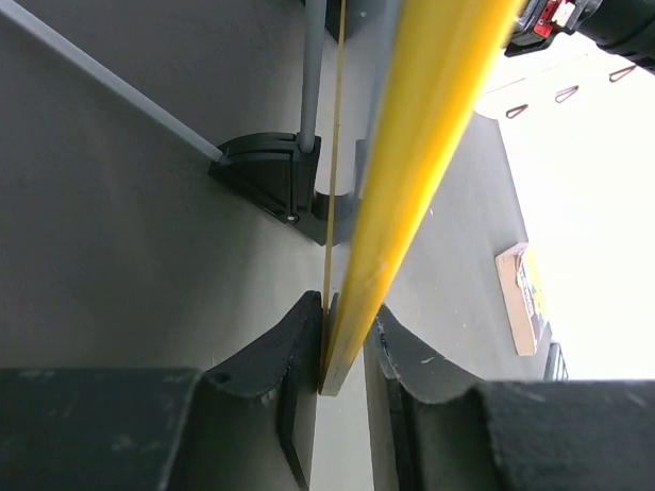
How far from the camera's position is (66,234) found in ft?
0.375

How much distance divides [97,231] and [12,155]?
0.027 meters

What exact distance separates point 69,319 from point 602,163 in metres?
0.865

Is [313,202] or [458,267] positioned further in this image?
[458,267]

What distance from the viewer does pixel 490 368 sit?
1.358 feet

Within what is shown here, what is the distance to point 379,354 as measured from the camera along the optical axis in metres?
0.094

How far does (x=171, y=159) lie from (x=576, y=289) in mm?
855

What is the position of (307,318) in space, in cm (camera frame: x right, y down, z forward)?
(-0.6, 2.1, 11.9)

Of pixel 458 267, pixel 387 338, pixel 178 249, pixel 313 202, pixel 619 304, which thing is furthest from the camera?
pixel 619 304

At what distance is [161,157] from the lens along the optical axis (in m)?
0.145

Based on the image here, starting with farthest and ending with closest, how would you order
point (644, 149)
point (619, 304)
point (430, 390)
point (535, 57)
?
point (619, 304)
point (644, 149)
point (535, 57)
point (430, 390)

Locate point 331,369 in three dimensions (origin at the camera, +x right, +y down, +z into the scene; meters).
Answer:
(0.001, 0.033, 0.111)

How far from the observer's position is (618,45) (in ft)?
0.670

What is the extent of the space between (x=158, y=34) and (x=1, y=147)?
0.074 metres

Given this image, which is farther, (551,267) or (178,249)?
(551,267)

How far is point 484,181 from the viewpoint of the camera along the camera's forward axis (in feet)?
1.876

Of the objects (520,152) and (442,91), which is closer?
(442,91)

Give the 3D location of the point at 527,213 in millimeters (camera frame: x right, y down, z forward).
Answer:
(400, -65, 815)

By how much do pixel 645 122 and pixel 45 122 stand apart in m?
0.874

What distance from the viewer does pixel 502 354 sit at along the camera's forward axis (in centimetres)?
46.3

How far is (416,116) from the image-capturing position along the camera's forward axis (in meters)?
0.048

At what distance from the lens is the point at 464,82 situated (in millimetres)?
43

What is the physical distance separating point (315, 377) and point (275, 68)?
15.7 cm
